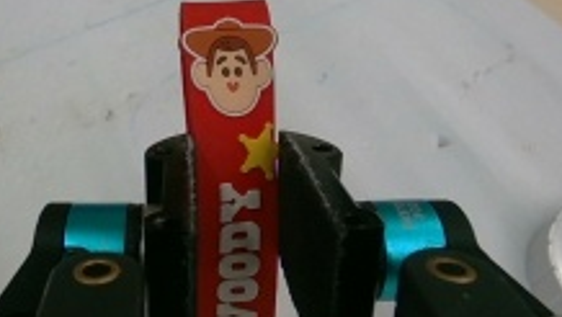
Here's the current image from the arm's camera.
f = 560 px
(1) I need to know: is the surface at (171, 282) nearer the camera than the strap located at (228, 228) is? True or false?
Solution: True.
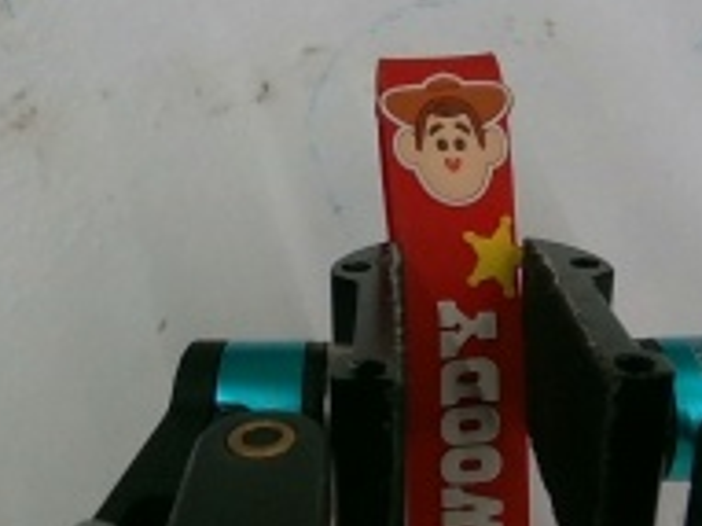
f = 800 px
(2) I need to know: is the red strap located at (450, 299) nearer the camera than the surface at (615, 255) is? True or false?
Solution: True.
